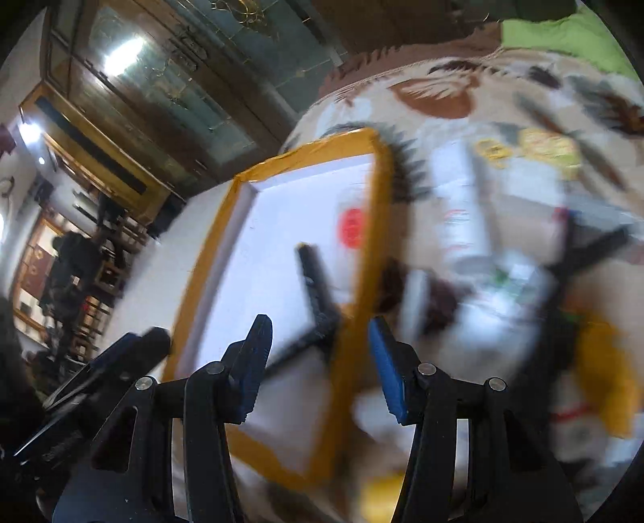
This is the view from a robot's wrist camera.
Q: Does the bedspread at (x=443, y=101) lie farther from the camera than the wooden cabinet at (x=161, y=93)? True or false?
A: False
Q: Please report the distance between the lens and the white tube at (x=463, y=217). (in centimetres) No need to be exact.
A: ~16 cm
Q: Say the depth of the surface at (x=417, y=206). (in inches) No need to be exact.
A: ~8 in
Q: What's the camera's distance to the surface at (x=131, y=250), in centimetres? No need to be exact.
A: ~268 cm
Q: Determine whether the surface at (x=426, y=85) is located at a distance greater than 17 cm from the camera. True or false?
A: True
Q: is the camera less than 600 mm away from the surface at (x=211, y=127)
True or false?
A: False
